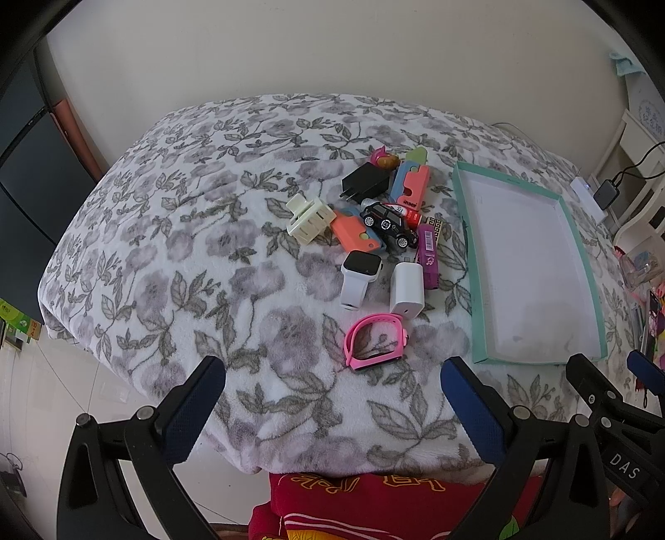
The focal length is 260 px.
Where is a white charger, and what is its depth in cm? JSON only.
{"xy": [408, 288], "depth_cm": 22.5}
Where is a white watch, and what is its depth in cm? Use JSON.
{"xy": [357, 278], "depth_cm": 22.4}
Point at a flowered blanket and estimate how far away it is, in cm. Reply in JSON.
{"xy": [175, 266], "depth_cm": 29.4}
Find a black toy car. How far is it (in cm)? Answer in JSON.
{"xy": [388, 223], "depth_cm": 27.0}
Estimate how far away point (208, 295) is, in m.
0.27
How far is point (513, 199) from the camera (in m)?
0.33
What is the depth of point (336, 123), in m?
0.43
